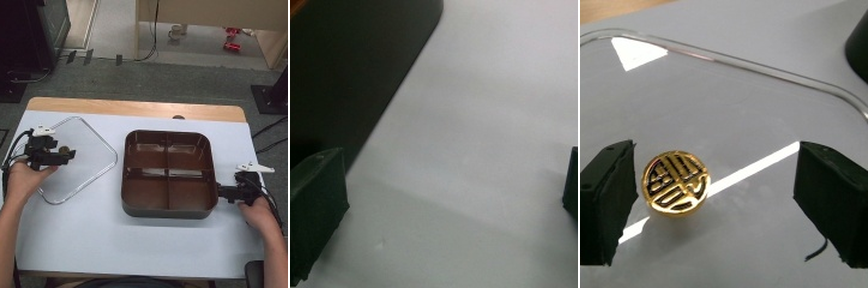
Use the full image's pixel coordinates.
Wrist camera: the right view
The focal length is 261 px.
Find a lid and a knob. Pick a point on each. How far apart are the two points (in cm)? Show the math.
Lid: pixel (738, 97), depth ≈ 19.9 cm
Knob: pixel (676, 182), depth ≈ 13.5 cm
Gap across the image ≈ 7.1 cm
Depth gap = 19.9 - 13.5 = 6.4 cm
Total distance = √(gap across the image² + depth gap²) = √(7.1² + 6.4²) = 9.6 cm
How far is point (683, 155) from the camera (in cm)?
14.2
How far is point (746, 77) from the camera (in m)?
0.21
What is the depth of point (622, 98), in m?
0.19
